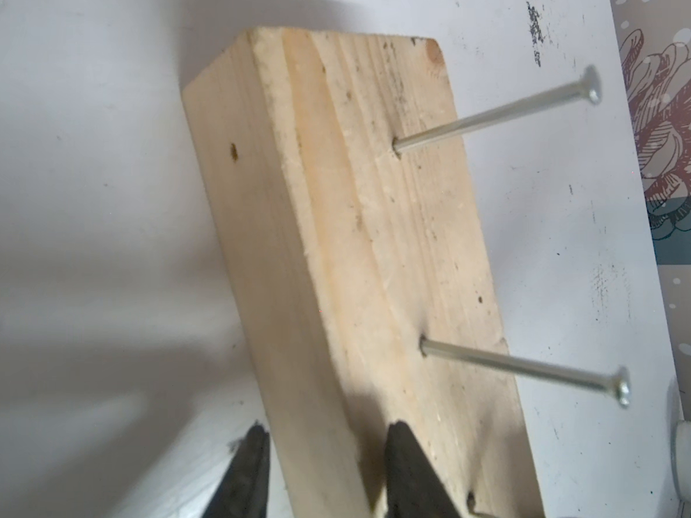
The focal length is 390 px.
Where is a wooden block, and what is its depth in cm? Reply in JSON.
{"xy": [347, 225], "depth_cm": 9.5}
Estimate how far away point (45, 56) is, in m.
0.091
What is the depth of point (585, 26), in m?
0.411
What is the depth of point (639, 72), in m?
0.541
